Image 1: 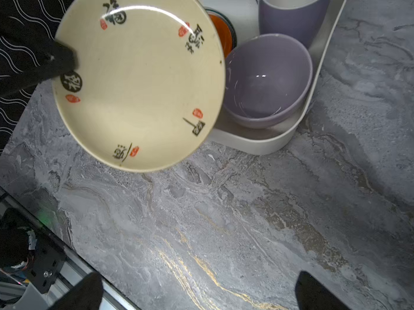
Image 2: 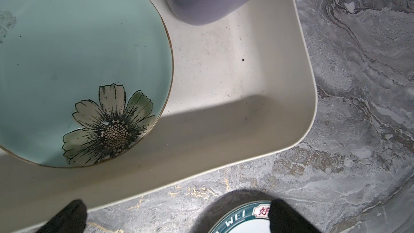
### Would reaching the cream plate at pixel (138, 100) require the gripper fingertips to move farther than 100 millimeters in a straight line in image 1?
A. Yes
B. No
A. Yes

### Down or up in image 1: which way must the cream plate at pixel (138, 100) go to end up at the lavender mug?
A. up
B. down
A. up

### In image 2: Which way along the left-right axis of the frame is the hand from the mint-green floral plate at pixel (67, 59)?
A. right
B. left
A. right

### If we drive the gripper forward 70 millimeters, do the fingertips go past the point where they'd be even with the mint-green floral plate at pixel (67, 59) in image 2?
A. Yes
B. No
B. No

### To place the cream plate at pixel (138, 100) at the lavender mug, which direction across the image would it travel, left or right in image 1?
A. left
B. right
B. right

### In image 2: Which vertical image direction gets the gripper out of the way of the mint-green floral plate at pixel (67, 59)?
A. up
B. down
B. down

